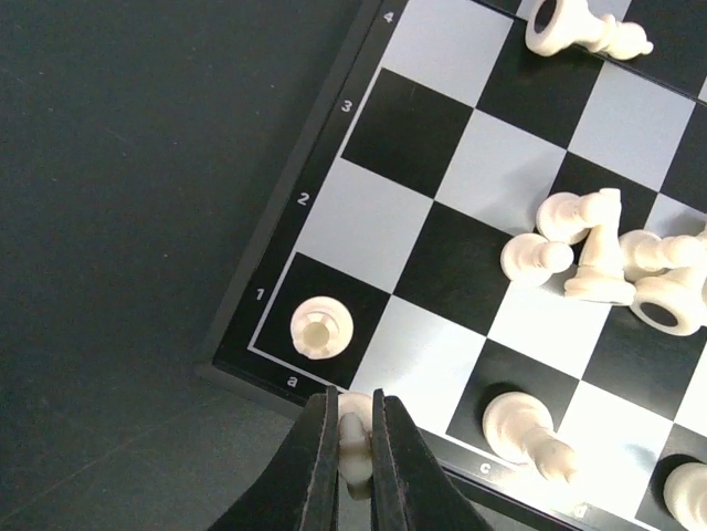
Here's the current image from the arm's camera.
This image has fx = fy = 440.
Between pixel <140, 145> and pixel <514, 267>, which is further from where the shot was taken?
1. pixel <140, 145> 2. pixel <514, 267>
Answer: 1
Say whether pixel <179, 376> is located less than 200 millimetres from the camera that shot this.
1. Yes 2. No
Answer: 1
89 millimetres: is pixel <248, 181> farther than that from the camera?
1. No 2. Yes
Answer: 2
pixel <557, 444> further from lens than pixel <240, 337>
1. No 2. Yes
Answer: 1
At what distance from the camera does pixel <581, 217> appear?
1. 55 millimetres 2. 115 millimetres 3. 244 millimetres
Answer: 2
